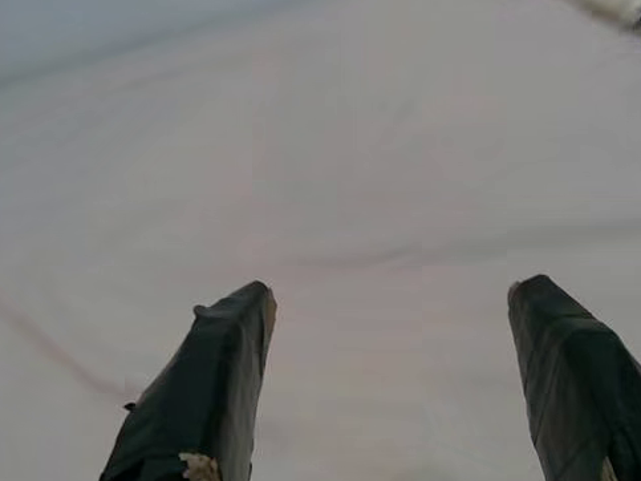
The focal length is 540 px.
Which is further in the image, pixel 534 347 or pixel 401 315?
pixel 401 315

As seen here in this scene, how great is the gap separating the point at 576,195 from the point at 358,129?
20.5 centimetres

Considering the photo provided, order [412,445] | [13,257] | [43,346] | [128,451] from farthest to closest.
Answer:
[13,257] > [43,346] > [412,445] > [128,451]

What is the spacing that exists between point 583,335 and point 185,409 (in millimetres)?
56

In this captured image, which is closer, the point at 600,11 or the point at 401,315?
the point at 401,315

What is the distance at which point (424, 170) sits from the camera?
1.378 feet

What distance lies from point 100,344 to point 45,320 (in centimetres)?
6.2

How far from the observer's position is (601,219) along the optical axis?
33.3cm

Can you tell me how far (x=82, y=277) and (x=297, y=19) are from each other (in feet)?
1.67

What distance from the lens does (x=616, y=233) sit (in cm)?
32.1

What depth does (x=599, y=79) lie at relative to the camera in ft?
1.50

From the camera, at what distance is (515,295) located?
4.02 inches

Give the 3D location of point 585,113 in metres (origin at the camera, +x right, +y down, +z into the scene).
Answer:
(0.212, -0.101, 0.424)

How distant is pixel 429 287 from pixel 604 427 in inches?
10.36

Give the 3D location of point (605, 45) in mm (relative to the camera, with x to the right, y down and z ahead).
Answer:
(270, -184, 500)

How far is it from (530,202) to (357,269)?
0.412 feet

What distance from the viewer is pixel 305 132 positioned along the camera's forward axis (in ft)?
1.68

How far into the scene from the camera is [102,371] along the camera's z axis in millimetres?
348

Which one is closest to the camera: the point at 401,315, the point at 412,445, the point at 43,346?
the point at 412,445

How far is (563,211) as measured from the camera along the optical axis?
346mm

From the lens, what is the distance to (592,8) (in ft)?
1.83

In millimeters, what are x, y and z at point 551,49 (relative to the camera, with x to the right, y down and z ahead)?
(226, -186, 520)
